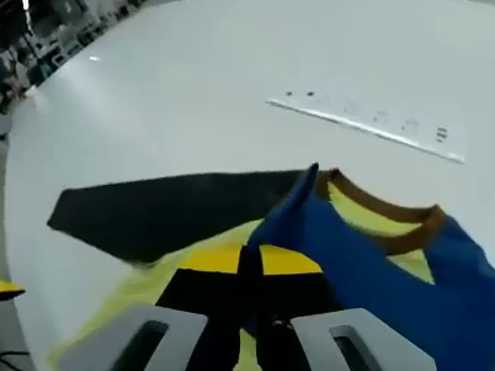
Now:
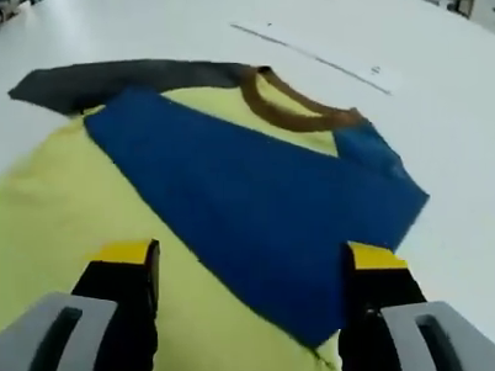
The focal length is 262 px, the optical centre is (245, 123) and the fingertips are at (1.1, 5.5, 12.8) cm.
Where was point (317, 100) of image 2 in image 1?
[396, 202]
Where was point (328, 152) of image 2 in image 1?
[424, 277]
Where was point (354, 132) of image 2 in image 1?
[442, 241]
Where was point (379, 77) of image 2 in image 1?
[447, 142]
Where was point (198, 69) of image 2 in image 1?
[260, 187]
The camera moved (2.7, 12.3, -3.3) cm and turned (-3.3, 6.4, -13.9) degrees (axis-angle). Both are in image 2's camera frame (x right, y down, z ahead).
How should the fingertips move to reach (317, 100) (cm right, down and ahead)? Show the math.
Same point in image 1: (396, 202)
Lens distortion: too large to triangulate
Estimated depth ~ 27.6 cm
Right of the camera ~ 7.8 cm
Down from the camera ~ -2.5 cm
From the fingertips = (right, down, depth) - fingertips = (7.8, -2.5, 27.6) - (1.1, 5.5, 12.8) = (6.7, -8.0, 14.8) cm
Is that point where the fingertips would close? no
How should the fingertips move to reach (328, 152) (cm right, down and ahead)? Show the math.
Same point in image 1: (424, 277)
Lens distortion: too large to triangulate
Estimated depth ~ 21.7 cm
Right of the camera ~ 7.1 cm
Down from the camera ~ 2.4 cm
From the fingertips = (right, down, depth) - fingertips = (7.1, 2.4, 21.7) - (1.1, 5.5, 12.8) = (6.0, -3.1, 8.9) cm
Is that point where the fingertips would close? no
